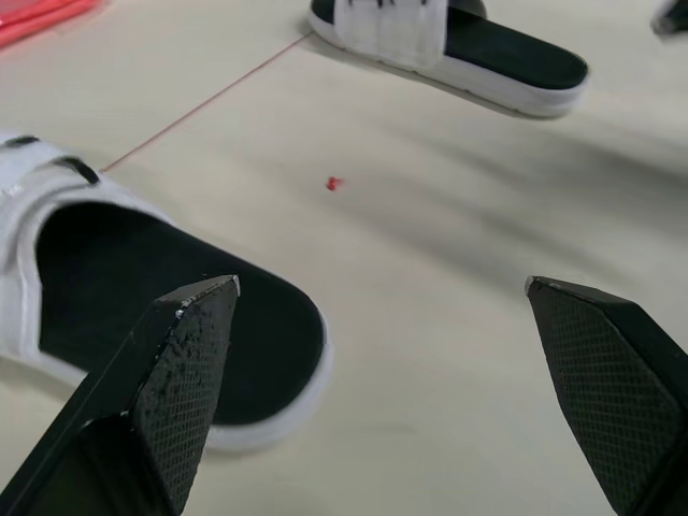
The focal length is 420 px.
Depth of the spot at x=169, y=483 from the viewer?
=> 6.4 centimeters
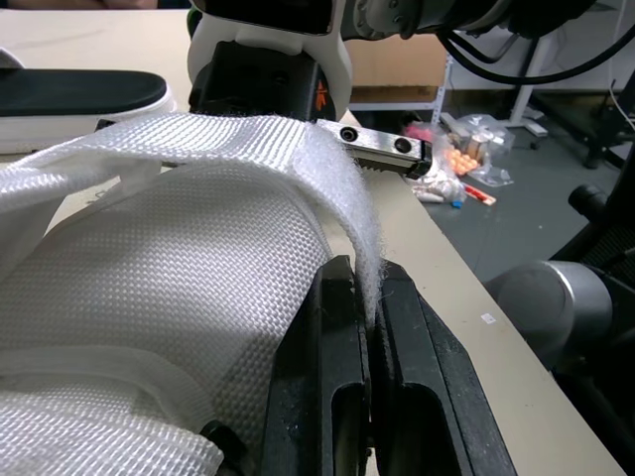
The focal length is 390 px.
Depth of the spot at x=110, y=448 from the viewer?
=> 6.7 centimeters
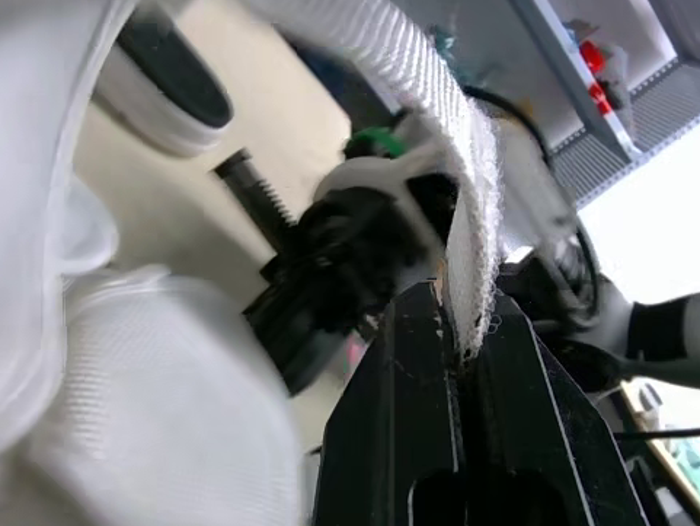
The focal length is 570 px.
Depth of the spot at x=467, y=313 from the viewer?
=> 7.1 centimeters
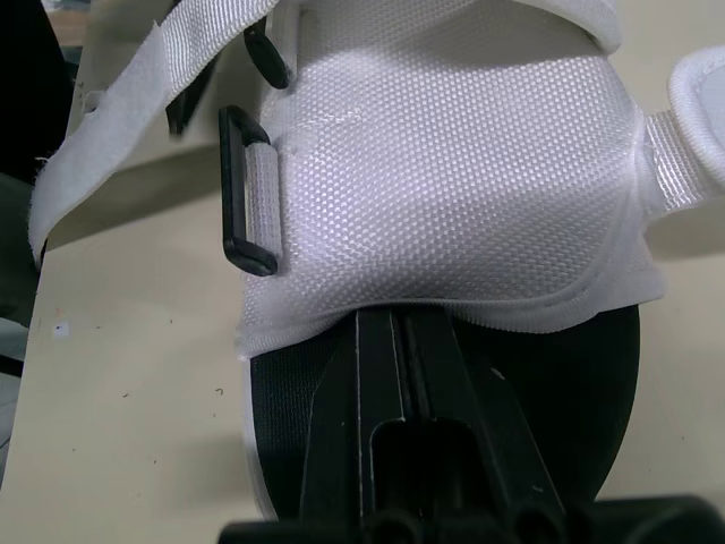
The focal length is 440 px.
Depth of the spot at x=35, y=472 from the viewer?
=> 10.3 centimeters
